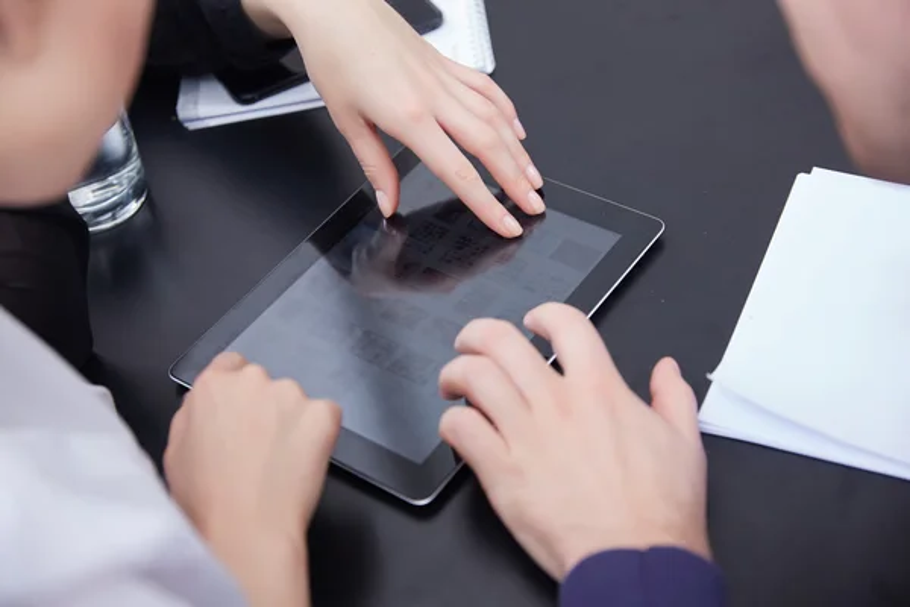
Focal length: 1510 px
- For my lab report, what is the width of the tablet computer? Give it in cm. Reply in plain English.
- The width of the tablet computer is 16 cm.
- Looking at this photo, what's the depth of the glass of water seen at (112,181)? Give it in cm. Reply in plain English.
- The estimated depth of the glass of water seen at (112,181) from the camera is 90 cm.
